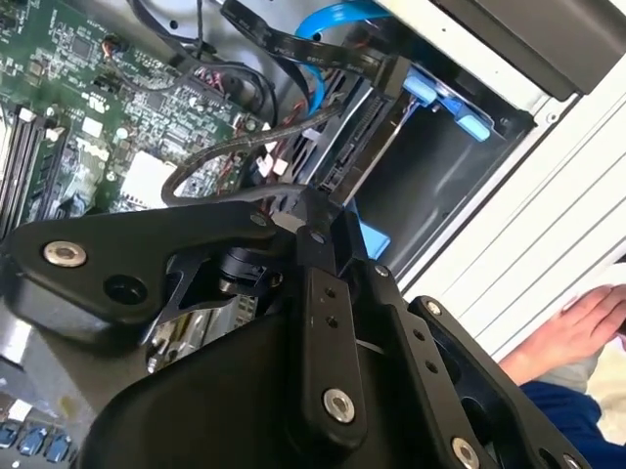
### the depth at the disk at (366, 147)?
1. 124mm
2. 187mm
2.

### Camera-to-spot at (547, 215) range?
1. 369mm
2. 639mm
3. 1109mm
1.

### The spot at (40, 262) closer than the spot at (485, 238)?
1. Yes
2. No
1.

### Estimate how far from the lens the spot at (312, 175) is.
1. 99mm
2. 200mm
2.

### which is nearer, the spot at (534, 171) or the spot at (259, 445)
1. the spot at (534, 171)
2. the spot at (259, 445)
2.

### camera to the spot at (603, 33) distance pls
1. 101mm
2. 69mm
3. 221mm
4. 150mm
4.

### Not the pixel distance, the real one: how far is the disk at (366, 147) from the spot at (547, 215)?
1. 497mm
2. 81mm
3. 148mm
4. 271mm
4.

